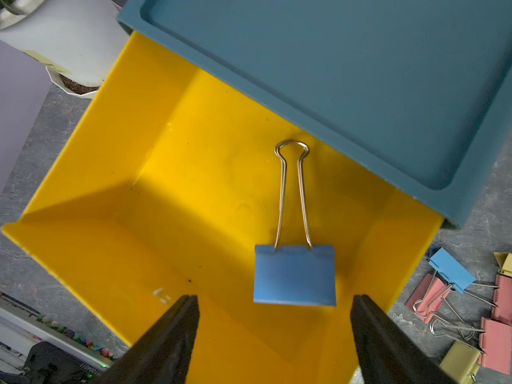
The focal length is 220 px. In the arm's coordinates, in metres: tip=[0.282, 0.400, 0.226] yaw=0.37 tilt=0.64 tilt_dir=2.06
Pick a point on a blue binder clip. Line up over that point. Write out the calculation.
Blue binder clip: at (295, 269)
Going straight down, the gripper lands at: (279, 285)
Error right in the image ≈ 0.010 m
Error up in the image ≈ 0.009 m
Image right, in the arm's axes = (cos(yaw), sin(yaw)) = (cos(0.37), sin(0.37)) = (0.932, 0.362)
Image up, in the arm's axes = (-sin(yaw), cos(yaw)) = (-0.362, 0.932)
Move = error right × image right + error up × image up = 0.010 × (0.932, 0.362) + 0.009 × (-0.362, 0.932) = (0.006, 0.012) m
New position = tip + move = (0.282, 0.400) + (0.006, 0.012) = (0.288, 0.412) m
Distance to move = √(0.006² + 0.012²) = 0.013 m
Lined up already (within 0.02 m)? 0.013 < 0.02, so yes
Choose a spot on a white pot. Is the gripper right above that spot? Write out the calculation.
White pot: at (71, 34)
Going straight down, the gripper lands at: (279, 285)
Error right in the image ≈ -0.268 m
Error up in the image ≈ 0.255 m
Image right, in the arm's axes = (cos(yaw), sin(yaw)) = (cos(0.37), sin(0.37)) = (0.932, 0.362)
Image up, in the arm's axes = (-sin(yaw), cos(yaw)) = (-0.362, 0.932)
Move = error right × image right + error up × image up = -0.268 × (0.932, 0.362) + 0.255 × (-0.362, 0.932) = (-0.342, 0.141) m
New position = tip + move = (0.282, 0.400) + (-0.342, 0.141) = (-0.060, 0.541) m
Distance to move = √((-0.342)² + 0.141²) = 0.370 m
Lined up (within 0.02 m)? 0.370 ≥ 0.02, so no
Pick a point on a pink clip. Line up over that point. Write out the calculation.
Pink clip: at (495, 339)
Going straight down, the gripper lands at: (279, 285)
Error right in the image ≈ 0.247 m
Error up in the image ≈ -0.088 m
Image right, in the arm's axes = (cos(yaw), sin(yaw)) = (cos(0.37), sin(0.37)) = (0.932, 0.362)
Image up, in the arm's axes = (-sin(yaw), cos(yaw)) = (-0.362, 0.932)
Move = error right × image right + error up × image up = 0.247 × (0.932, 0.362) + (-0.088) × (-0.362, 0.932) = (0.262, 0.007) m
New position = tip + move = (0.282, 0.400) + (0.262, 0.007) = (0.544, 0.407) m
Distance to move = √(0.262² + 0.007²) = 0.262 m
Lined up already (within 0.02 m)? 0.262 ≥ 0.02, so no
